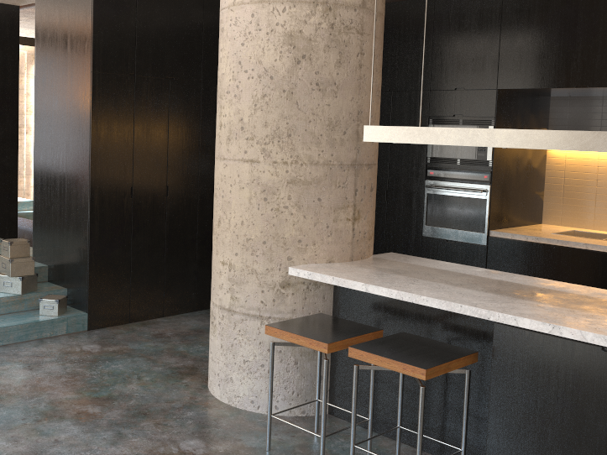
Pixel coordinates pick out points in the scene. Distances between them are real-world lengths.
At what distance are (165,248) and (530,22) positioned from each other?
3.70 metres

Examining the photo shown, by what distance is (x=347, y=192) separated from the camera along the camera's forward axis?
4565 millimetres

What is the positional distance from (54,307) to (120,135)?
1536mm

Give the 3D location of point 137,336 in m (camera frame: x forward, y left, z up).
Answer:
(6.19, 1.39, -0.90)

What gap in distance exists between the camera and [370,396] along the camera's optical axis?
13.4 feet

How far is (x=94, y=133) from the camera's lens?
6.08 metres

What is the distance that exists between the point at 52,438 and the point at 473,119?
4345 millimetres

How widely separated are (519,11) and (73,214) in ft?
13.6

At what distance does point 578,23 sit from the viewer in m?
5.89

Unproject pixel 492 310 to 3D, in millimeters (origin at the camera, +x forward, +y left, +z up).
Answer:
(3510, -873, -381)

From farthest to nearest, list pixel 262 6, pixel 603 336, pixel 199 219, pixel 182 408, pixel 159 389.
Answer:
pixel 199 219
pixel 159 389
pixel 182 408
pixel 262 6
pixel 603 336

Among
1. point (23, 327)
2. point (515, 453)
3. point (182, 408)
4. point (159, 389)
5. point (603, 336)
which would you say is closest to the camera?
point (603, 336)

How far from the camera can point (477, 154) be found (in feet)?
21.6

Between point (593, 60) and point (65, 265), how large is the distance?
4.69 m

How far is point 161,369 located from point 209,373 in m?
0.54

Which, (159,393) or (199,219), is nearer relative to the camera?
(159,393)

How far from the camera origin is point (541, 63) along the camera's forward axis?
612 cm

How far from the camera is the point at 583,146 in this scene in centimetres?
337

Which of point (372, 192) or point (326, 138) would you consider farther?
point (372, 192)

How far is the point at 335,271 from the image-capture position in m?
4.30

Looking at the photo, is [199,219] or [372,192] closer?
[372,192]

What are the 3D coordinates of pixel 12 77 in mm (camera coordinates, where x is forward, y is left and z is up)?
(8028, 3217, 1653)

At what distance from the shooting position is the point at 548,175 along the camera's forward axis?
7.22 meters
